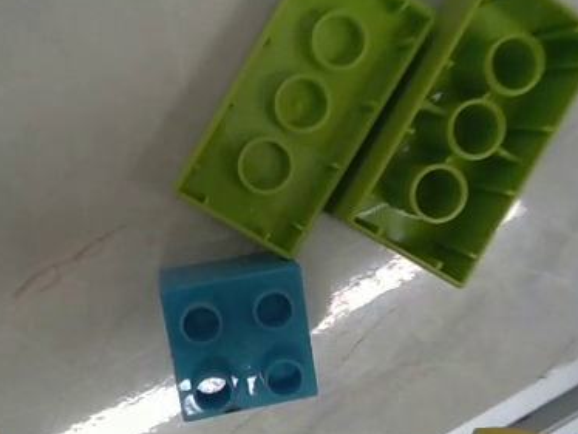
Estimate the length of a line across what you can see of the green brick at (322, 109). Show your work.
Real size: about 3.1 cm
Opposite edges: (246, 64), (365, 135)
Size in pixels = sqrt((365 - 246)^2 + (135 - 64)^2) = 139 px
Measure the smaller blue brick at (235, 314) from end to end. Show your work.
Real size: about 3.4 cm
Opposite edges: (226, 261), (251, 407)
Size in pixels = sqrt((251 - 226)^2 + (407 - 261)^2) = 148 px
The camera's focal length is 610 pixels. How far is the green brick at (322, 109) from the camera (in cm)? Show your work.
Distance = focal length * real size / size in pixels = 610 * 3.1 / 139 = 13.6 cm
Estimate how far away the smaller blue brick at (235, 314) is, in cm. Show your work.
Distance = focal length * real size / size in pixels = 610 * 3.4 / 148 = 14.0 cm
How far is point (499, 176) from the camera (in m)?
0.137
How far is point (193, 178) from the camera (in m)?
0.138
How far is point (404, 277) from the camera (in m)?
0.157
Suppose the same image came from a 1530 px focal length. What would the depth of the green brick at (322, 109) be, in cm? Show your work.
Distance = focal length * real size / size in pixels = 1530 * 3.1 / 139 = 34.1 cm
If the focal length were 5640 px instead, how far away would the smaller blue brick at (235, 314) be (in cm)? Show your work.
Distance = focal length * real size / size in pixels = 5640 * 3.4 / 148 = 129.6 cm
